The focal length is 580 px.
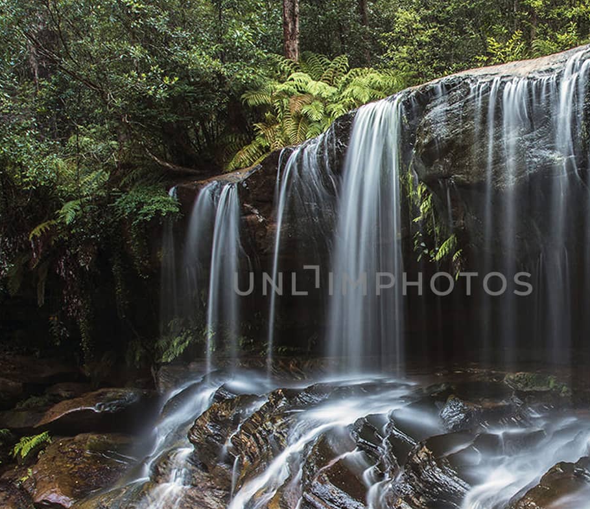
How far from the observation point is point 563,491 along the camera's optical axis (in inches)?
169

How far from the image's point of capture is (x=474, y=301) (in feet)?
28.2

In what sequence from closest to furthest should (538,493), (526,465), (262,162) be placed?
(538,493) → (526,465) → (262,162)

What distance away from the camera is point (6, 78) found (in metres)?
11.1

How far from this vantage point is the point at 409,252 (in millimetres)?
8557

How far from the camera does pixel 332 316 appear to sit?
32.7 feet

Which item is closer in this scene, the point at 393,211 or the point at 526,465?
the point at 526,465

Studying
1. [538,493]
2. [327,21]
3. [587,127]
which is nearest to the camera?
[538,493]

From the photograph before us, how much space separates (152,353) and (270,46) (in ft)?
25.6

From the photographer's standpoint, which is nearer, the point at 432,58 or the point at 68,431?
the point at 68,431

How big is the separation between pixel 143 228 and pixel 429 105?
6257 mm

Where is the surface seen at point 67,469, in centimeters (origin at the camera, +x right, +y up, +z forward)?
(-313, -303, 855)

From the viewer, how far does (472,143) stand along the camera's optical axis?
6937 mm

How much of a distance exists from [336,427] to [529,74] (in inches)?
186

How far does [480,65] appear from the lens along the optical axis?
1334 cm

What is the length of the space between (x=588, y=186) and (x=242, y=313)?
6731 millimetres

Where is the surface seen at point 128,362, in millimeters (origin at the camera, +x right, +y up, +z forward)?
(-3340, -2247, 12412)

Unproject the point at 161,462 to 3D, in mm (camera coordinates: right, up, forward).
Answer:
(-1628, -2612, 7464)

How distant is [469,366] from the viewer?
8.46m

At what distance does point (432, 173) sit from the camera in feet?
24.2

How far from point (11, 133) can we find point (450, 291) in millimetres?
7786

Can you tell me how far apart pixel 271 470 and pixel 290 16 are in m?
10.9

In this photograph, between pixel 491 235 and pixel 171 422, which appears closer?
pixel 491 235
